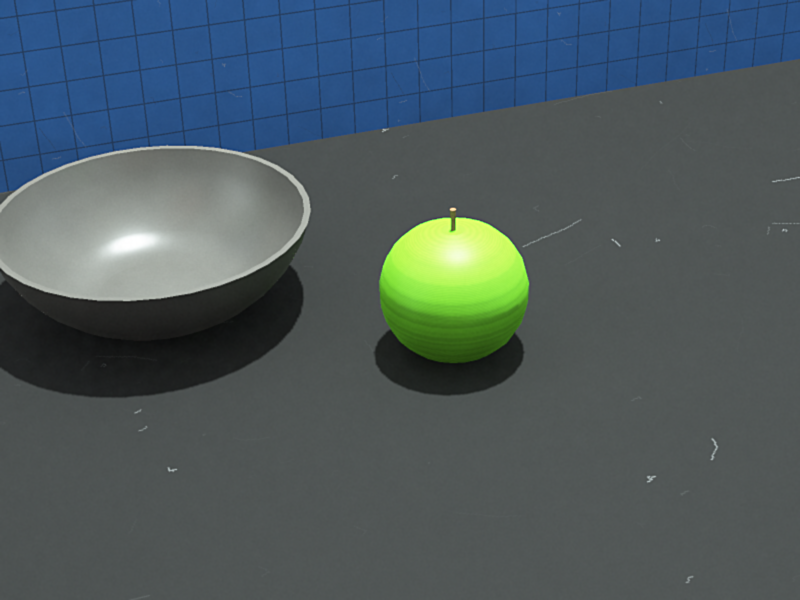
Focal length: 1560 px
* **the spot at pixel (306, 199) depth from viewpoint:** 744mm
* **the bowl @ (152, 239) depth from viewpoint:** 792mm
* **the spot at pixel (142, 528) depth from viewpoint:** 611mm
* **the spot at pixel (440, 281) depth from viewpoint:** 667mm
